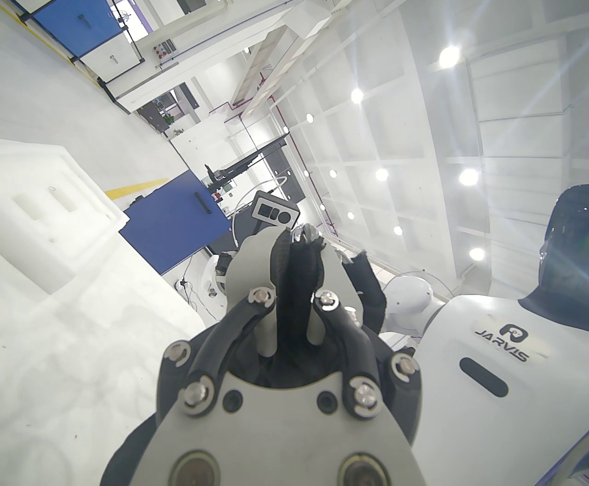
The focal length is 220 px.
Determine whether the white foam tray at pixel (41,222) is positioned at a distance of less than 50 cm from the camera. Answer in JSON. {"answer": true}
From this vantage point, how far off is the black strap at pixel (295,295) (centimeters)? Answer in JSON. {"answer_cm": 11}
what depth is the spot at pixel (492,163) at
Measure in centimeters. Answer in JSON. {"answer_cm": 261}
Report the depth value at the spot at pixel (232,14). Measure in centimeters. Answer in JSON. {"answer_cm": 354}
